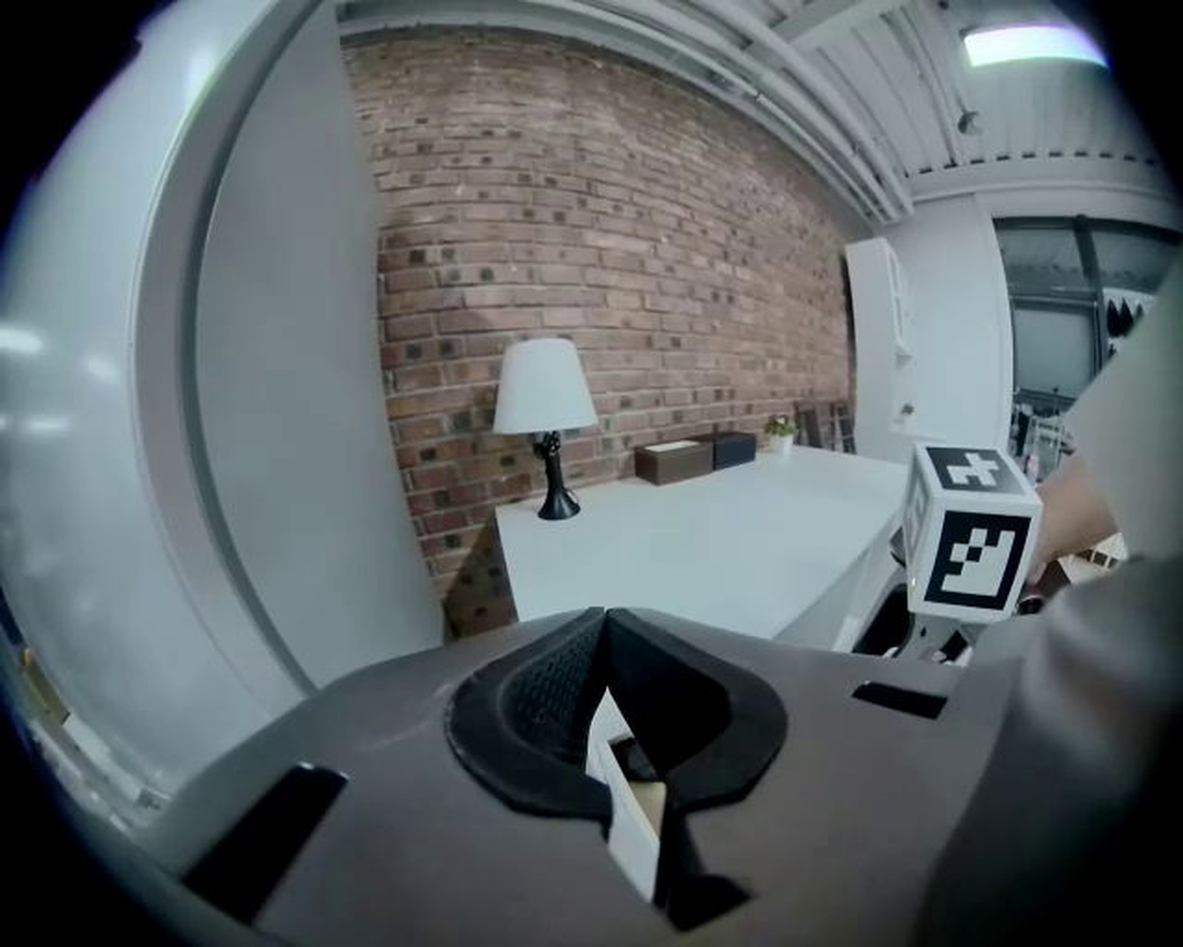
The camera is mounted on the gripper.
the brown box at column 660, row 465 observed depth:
71.7 cm.
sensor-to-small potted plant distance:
91.1 cm.
